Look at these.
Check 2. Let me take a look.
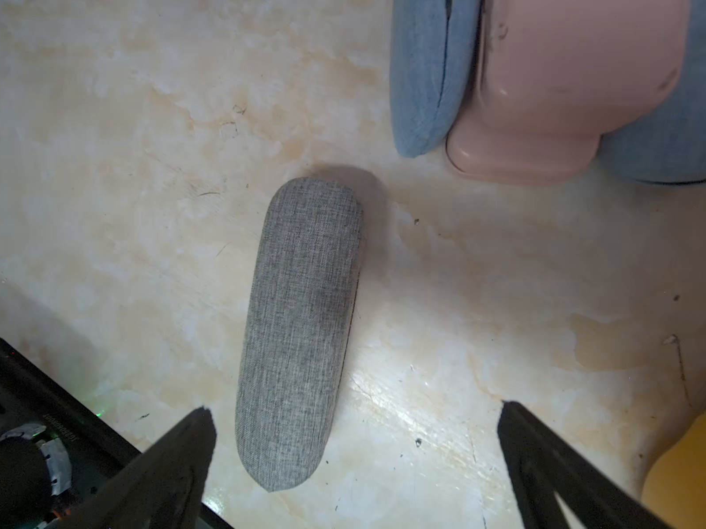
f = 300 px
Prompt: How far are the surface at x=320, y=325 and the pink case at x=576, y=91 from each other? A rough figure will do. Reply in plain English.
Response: Straight-line distance, the surface at x=320, y=325 to the pink case at x=576, y=91: 146 millimetres.

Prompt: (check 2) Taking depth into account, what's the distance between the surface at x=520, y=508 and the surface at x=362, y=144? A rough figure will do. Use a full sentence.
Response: Going straight from the surface at x=520, y=508 to the surface at x=362, y=144 covers 176 millimetres.

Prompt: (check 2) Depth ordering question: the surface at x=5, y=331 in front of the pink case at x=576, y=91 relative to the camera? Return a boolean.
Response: false

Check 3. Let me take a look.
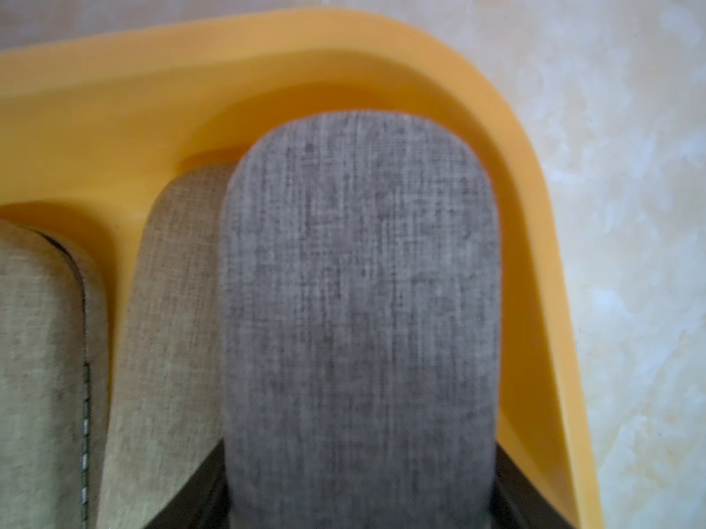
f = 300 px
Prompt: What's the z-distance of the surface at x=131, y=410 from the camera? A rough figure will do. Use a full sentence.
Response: The distance from the camera to the surface at x=131, y=410 is 97 millimetres.

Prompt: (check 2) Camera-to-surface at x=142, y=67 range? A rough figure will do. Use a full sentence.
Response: Looking through the camera, the surface at x=142, y=67 is about 223 millimetres away.

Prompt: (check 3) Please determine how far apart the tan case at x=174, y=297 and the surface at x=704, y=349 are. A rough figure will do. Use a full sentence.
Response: A straight line from the tan case at x=174, y=297 to the surface at x=704, y=349 would be 275 millimetres long.

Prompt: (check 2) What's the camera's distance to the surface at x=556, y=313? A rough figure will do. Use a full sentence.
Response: The camera sees the surface at x=556, y=313 at a depth of 165 millimetres.

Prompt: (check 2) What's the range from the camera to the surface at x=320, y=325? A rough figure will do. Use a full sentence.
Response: The depth at the surface at x=320, y=325 is 158 millimetres.

